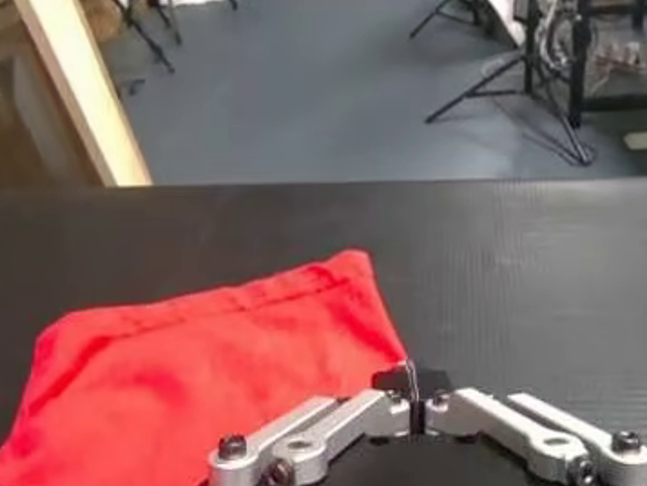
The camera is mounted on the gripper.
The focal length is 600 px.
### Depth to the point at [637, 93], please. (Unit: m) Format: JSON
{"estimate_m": 2.10}

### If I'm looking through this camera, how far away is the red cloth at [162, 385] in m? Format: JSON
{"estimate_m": 0.24}

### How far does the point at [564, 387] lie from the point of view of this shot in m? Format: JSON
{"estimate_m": 0.21}

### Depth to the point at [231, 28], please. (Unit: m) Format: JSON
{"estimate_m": 3.58}

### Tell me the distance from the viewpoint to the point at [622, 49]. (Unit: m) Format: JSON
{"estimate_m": 2.32}

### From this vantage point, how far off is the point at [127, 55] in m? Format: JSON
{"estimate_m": 3.38}

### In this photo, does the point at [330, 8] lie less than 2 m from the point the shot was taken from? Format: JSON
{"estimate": false}

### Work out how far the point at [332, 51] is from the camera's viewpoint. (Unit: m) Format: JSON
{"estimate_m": 2.98}

